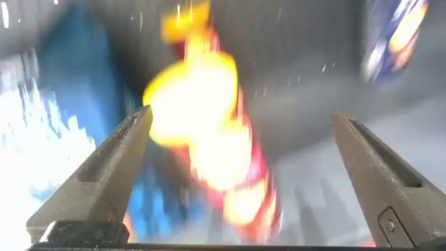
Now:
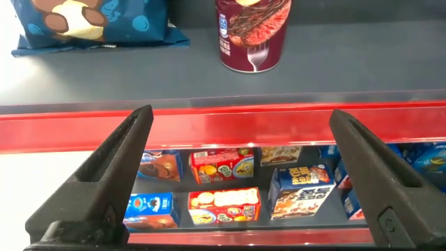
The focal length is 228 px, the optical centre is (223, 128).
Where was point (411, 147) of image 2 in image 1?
hidden
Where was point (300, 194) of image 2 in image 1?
out of view
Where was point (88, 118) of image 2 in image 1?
out of view
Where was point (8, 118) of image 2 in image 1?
out of view
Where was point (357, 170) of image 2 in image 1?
on the gripper
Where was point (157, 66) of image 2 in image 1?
out of view
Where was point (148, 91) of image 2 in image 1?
out of view
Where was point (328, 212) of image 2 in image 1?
out of view
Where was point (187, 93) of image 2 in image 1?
out of view
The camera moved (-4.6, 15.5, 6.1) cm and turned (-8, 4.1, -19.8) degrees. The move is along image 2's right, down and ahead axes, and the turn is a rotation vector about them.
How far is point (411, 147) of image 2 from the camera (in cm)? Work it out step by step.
Same point in image 1: hidden, so can't triangulate
Estimated depth ≈ 47.2 cm
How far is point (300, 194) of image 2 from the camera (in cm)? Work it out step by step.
Same point in image 1: out of view, so can't triangulate
Estimated depth ≈ 41.4 cm
